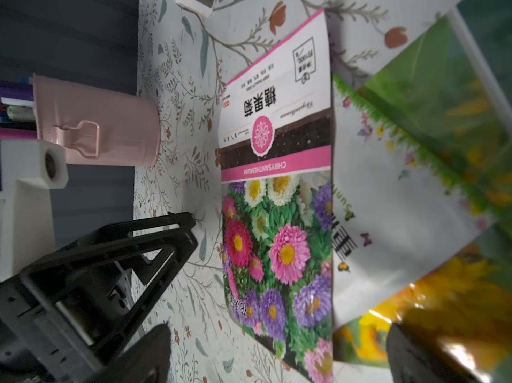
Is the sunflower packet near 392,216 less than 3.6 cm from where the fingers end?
No
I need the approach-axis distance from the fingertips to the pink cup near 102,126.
About 20.5 cm
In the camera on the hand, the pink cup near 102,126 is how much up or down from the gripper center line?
Up: 4.5 cm
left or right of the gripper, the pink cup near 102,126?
Left
